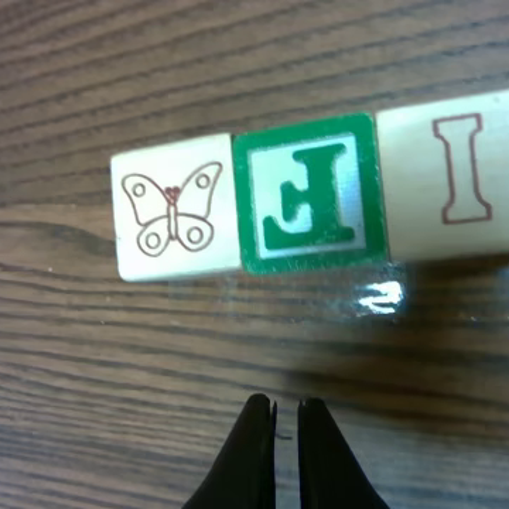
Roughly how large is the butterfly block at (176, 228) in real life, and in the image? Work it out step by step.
Physical size ≈ 2.9 cm
Opposite edges: (170, 145), (180, 276)
Size in pixels = √((180 − 170)² + (276 − 145)²) = 131 px
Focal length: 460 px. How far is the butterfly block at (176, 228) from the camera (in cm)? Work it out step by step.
Distance = focal length × physical size ÷ size in pixels = 460 × 2.9 ÷ 131 = 10.2 cm
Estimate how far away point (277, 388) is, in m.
0.124
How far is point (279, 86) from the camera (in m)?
0.126
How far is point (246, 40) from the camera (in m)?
0.129
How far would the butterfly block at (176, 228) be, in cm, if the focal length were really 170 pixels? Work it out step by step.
Distance = focal length × physical size ÷ size in pixels = 170 × 2.9 ÷ 131 = 3.8 cm
